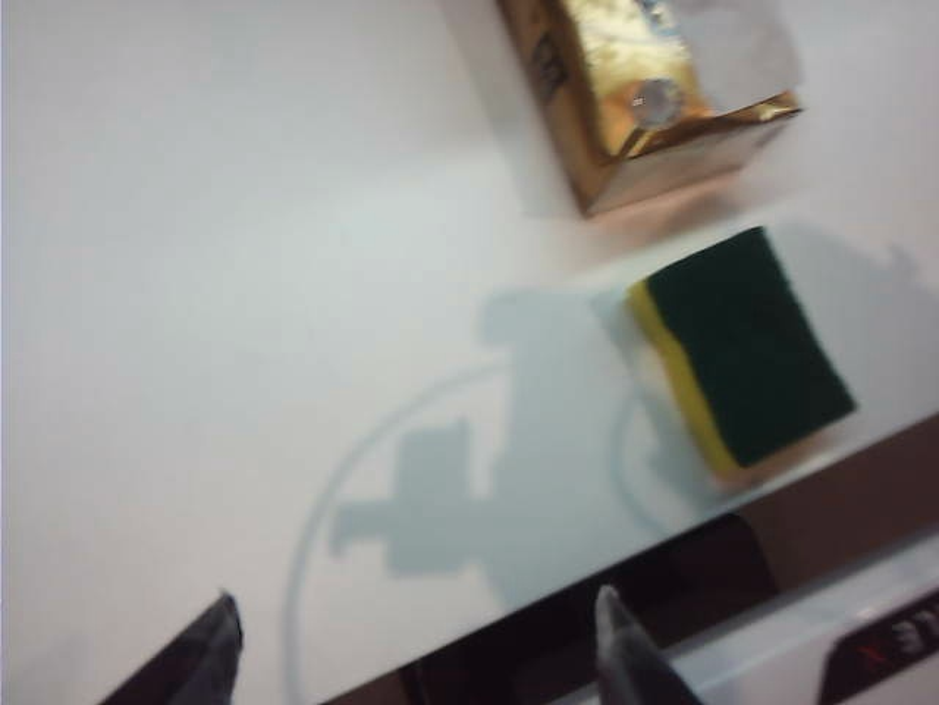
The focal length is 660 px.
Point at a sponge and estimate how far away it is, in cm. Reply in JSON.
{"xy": [754, 381], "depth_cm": 31.6}
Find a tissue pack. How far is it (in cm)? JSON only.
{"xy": [660, 94], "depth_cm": 29.6}
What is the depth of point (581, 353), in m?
0.336
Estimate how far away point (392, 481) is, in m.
0.312
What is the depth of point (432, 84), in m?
0.351
